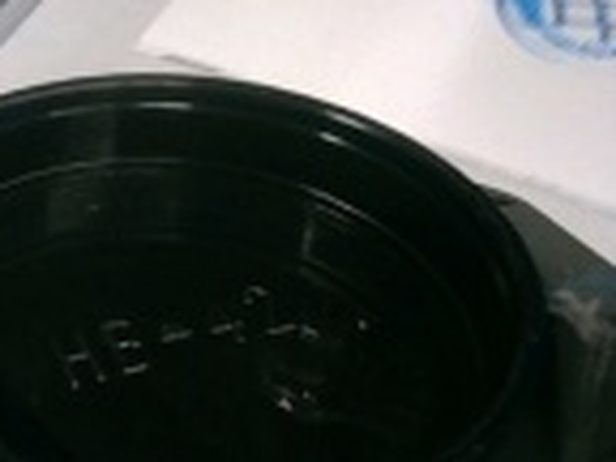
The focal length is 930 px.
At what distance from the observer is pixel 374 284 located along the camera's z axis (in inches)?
3.59

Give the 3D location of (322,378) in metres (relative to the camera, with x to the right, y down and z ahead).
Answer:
(0.001, 0.013, 0.085)

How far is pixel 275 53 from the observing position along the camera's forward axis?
196 mm

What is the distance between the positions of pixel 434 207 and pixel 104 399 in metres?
0.036

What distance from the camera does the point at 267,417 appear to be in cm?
8.2

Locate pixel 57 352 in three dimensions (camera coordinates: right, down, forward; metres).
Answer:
(-0.023, 0.011, 0.083)

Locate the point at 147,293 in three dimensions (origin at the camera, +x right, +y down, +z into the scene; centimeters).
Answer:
(-1.6, 0.6, 8.9)

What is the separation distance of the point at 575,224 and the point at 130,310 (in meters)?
0.108

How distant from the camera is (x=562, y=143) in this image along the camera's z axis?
188 millimetres

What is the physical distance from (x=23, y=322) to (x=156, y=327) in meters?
0.013

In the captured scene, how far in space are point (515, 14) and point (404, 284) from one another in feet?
0.433

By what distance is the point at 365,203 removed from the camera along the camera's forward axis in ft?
0.312

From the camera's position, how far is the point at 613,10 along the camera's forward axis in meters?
0.213

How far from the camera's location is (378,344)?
8.8 centimetres

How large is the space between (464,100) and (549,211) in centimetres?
3.0

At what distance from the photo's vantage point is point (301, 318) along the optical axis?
88mm

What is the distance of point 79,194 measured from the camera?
0.308 feet
